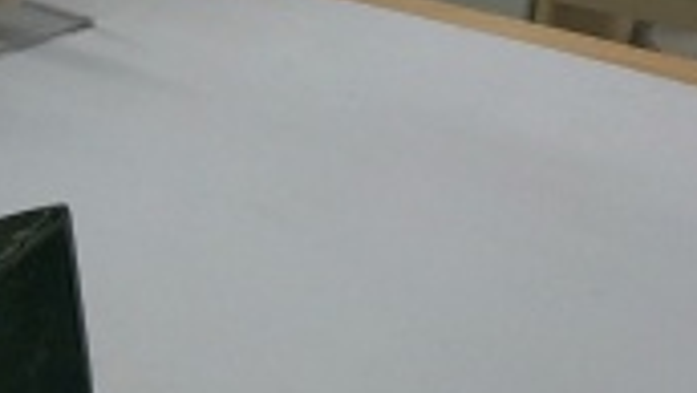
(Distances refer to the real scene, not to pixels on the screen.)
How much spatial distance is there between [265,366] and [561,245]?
0.364 feet

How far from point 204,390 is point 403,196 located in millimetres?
115

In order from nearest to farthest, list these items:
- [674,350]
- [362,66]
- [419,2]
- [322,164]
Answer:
[674,350] → [322,164] → [362,66] → [419,2]

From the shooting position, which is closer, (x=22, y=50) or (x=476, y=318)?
(x=476, y=318)

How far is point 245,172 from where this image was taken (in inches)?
12.95

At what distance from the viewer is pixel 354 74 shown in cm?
41.8

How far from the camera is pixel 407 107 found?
0.384 m

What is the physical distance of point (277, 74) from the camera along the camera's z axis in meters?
0.416

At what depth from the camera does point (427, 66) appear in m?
0.427

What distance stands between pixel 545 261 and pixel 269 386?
3.99 inches

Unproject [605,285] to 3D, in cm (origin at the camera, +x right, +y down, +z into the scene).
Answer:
(8.0, 2.8, 26.8)

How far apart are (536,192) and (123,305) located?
0.151 m

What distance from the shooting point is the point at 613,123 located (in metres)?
0.374

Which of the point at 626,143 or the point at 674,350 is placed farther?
the point at 626,143

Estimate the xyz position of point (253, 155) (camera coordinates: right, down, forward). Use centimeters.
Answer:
(-3.6, -1.6, 34.0)

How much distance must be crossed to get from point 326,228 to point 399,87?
0.129 metres

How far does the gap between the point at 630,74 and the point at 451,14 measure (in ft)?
0.541

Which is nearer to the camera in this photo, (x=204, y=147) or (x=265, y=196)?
(x=265, y=196)

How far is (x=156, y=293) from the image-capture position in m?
0.263

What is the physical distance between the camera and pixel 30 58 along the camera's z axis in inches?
16.79

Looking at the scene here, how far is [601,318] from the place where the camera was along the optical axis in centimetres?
25.4

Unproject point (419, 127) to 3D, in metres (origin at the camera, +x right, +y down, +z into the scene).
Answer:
(0.030, -0.029, 0.367)

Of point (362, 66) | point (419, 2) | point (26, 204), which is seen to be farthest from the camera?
point (419, 2)
